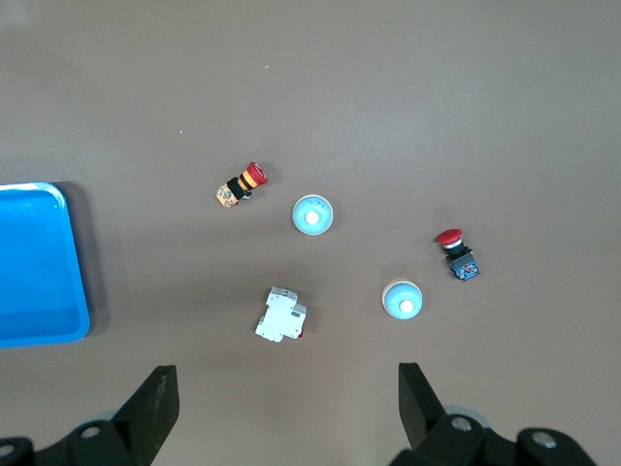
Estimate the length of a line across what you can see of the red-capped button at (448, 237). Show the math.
True size ≈ 3.9 cm
Endpoints: (437, 241), (462, 232)
Size in the image = sqrt((462 - 437)^2 + (241 - 232)^2) = 27 px
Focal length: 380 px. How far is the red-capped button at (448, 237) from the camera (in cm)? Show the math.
Distance from the camera = focal length * true size / size in the image = 380 * 3.9 / 27 = 54.9 cm
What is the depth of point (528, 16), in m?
0.545
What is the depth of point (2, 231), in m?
0.615
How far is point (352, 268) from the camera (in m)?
0.617
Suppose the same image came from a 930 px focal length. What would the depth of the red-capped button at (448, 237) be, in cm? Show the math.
Distance from the camera = focal length * true size / size in the image = 930 * 3.9 / 27 = 134.3 cm
